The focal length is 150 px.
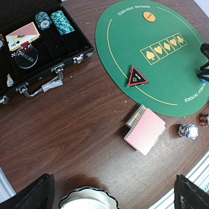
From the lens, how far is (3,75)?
31.4cm

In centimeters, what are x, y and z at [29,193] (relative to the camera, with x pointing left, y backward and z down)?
(4.3, -6.4, 4.9)

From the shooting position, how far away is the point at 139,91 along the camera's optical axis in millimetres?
386

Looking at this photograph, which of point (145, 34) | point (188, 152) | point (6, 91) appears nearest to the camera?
point (6, 91)

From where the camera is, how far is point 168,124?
384mm

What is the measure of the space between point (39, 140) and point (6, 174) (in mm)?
131

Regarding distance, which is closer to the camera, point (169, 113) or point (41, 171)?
point (41, 171)

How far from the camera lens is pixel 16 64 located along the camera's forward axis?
12.51 inches

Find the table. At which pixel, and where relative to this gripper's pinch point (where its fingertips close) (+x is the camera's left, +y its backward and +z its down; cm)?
[77,121], offset (6.9, -25.0, -1.4)

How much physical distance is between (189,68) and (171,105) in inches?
6.81

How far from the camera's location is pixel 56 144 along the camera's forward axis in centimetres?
32.1

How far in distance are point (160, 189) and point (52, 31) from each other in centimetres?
53.2

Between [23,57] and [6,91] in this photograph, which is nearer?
[6,91]

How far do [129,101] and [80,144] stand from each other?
16.4 cm

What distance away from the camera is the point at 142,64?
1.335 feet

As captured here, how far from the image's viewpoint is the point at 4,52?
32.9 cm

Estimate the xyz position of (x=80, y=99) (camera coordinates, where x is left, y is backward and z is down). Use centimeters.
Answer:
(5.9, -35.4, -1.2)

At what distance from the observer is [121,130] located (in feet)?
1.169
